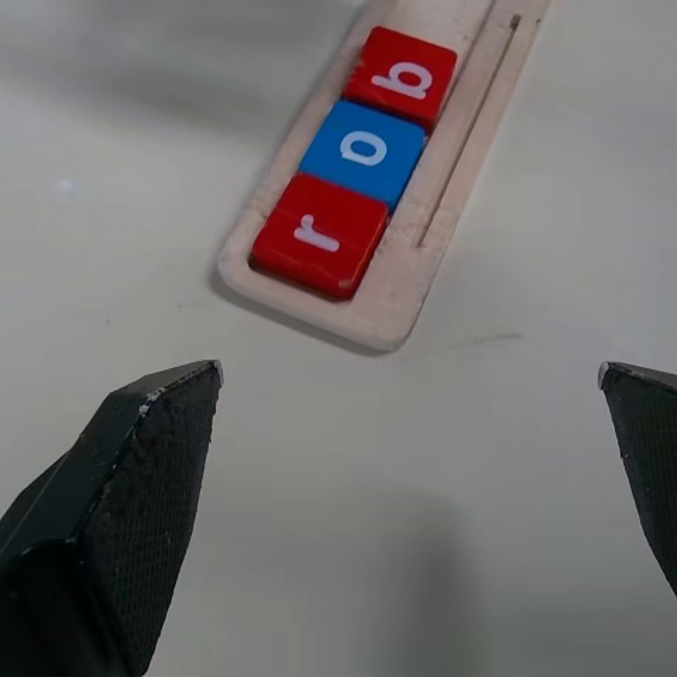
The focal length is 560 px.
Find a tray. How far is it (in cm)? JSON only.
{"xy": [397, 289], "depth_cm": 15.7}
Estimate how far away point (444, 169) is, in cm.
17.4
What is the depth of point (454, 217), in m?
0.168
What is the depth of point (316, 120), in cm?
17.8
